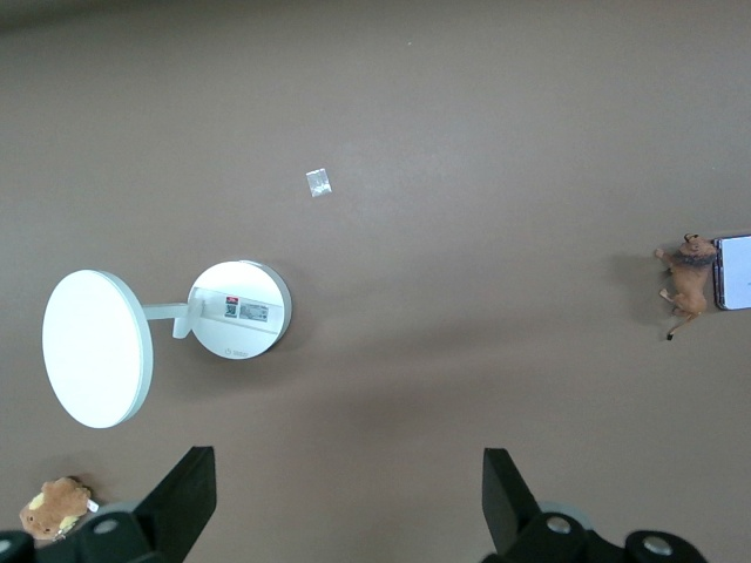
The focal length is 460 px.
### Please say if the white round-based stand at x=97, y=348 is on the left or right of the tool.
Left

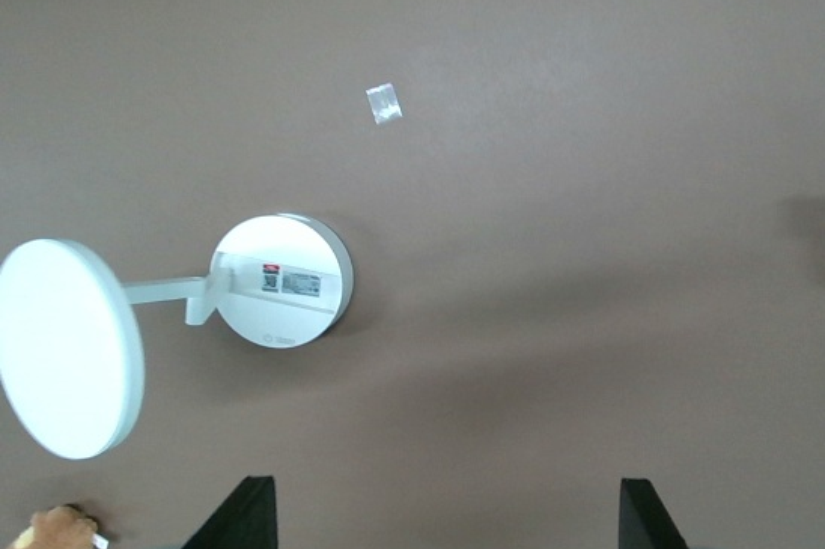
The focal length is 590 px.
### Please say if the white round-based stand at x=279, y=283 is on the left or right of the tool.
Left

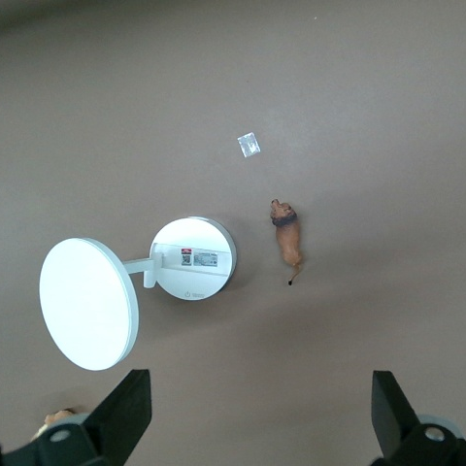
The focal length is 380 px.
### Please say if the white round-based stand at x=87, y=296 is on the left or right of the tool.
Left

